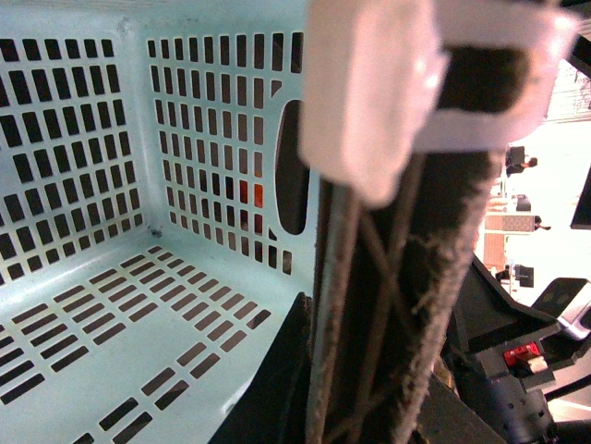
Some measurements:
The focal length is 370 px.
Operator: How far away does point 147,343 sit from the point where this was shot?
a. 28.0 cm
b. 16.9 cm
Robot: a. 28.0 cm
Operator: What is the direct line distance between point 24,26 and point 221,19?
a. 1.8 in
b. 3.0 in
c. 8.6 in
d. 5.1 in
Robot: d. 5.1 in
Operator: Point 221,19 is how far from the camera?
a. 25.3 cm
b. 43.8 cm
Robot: a. 25.3 cm
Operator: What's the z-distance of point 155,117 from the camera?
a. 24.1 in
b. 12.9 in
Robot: b. 12.9 in
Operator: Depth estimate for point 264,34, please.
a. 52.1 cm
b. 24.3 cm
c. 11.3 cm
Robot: b. 24.3 cm
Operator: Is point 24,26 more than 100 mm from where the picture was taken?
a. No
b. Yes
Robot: b. Yes
